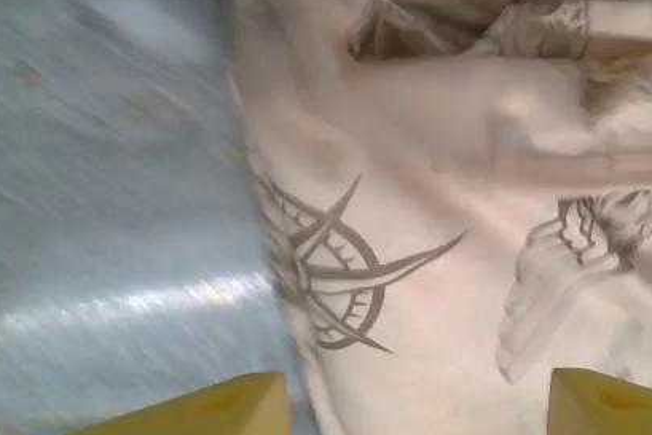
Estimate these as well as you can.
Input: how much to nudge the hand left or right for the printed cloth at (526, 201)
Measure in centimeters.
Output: right by 3.5 centimeters
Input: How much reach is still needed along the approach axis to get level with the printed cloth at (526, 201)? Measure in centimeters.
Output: 10.5 centimeters
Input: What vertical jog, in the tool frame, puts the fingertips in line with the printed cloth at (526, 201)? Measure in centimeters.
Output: down by 2.2 centimeters
